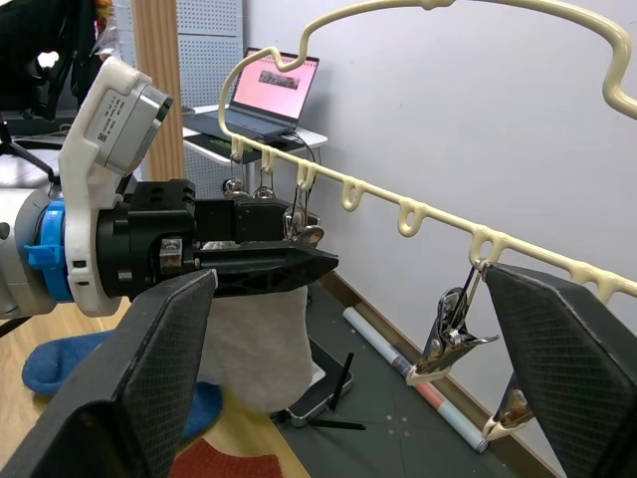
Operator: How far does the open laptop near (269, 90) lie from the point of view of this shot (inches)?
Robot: 49.5in
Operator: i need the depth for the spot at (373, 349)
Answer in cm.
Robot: 120.1cm
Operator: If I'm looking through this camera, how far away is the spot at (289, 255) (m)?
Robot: 0.190m
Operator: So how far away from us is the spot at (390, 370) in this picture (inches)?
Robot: 44.7in
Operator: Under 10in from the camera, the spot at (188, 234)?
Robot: Yes
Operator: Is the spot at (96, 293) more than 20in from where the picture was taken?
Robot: No
